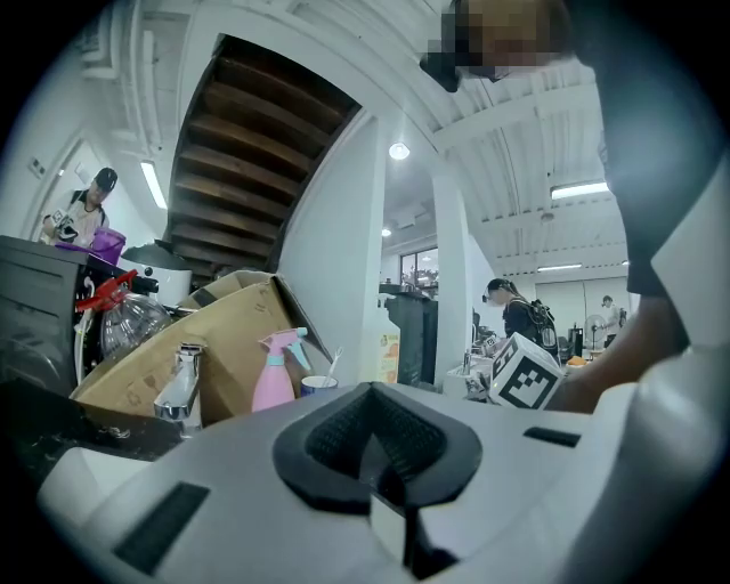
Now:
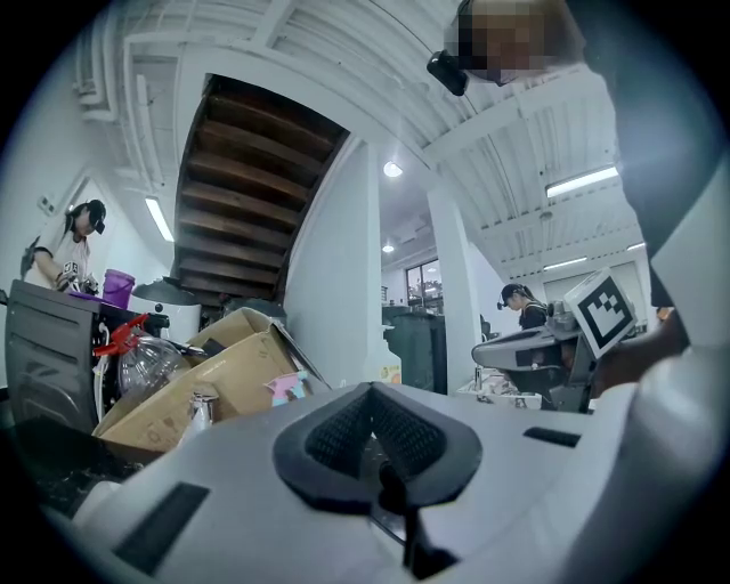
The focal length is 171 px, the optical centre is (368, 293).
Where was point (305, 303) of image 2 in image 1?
[299, 277]
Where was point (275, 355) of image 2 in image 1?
[273, 309]
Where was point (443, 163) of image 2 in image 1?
[452, 150]
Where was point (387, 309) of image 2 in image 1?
[384, 287]
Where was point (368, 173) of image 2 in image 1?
[377, 151]
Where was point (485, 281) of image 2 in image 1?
[479, 274]
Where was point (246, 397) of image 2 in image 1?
[238, 354]
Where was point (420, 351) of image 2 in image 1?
[412, 333]
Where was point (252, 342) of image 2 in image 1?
[249, 293]
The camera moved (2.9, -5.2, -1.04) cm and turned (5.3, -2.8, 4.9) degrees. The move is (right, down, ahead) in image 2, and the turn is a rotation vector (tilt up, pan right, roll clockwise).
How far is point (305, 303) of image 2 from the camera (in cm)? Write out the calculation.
Same point in image 1: (299, 277)
Lens distortion: small
Without the rotation = (299, 277) rotated by (-5.3, 2.8, -4.9) degrees = (308, 298)
Parallax in y = 298 - 303 = -5 px, too small to triangulate
Depth ≈ 153.3 cm
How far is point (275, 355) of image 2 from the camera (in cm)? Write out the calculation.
Same point in image 1: (273, 309)
Lens distortion: too large to triangulate
Depth ≈ 30.9 cm
